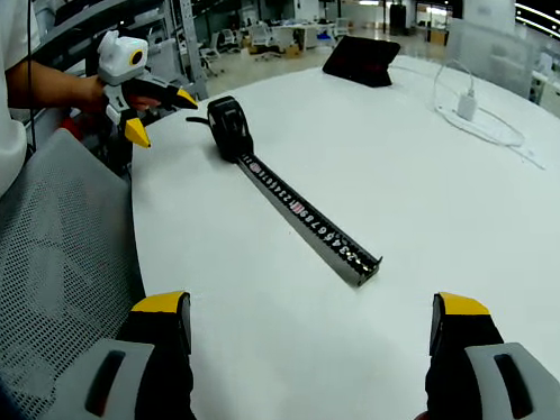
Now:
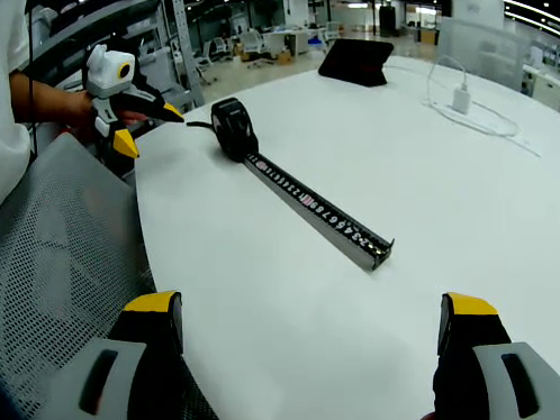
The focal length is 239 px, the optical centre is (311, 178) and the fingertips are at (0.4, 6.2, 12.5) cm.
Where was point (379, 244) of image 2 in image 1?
[367, 260]
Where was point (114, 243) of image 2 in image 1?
[108, 241]
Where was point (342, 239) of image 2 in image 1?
[329, 252]
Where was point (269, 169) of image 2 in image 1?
[262, 171]
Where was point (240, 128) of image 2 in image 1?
[234, 128]
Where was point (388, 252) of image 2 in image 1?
[375, 269]
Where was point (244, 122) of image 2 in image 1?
[239, 123]
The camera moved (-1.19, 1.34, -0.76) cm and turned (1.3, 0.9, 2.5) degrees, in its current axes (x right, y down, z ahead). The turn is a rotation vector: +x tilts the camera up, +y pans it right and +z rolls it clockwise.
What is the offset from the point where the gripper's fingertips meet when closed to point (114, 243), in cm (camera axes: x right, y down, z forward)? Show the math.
In image 1: (108, 241)
Lens distortion: too large to triangulate
Estimated depth: about 20.6 cm
Right of the camera: about -23.8 cm
Down from the camera: about 7.8 cm
Offset = (right, down, depth) - fingertips = (-23.8, 7.8, 20.6) - (0.4, 6.2, 12.5) = (-24.2, 1.6, 8.1) cm
Between the fingers? no
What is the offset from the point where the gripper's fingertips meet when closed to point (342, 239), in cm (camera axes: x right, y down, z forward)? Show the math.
In image 1: (329, 252)
Lens distortion: small
With the camera's turn undone = (329, 252) rotated by (-1.3, -0.9, -2.5) degrees = (329, 257)
Disparity in y = 257 - 239 = 18 px
Pixels from centre = 257 - 178 = 79 px
Depth = (focal length * move down - pixels from centre * move ahead) / disparity = (239 * 1.34 - 79 * (-0.76)) / 18 = (320.26 - (-60.04)) / 18 = 380.3 / 18 = 21.1 cm
Right of the camera: about 2.8 cm
Down from the camera: about 5.6 cm
Offset = (right, down, depth) - fingertips = (2.8, 5.6, 21.1) - (0.4, 6.2, 12.5) = (2.4, -0.6, 8.6) cm
Between the fingers? no
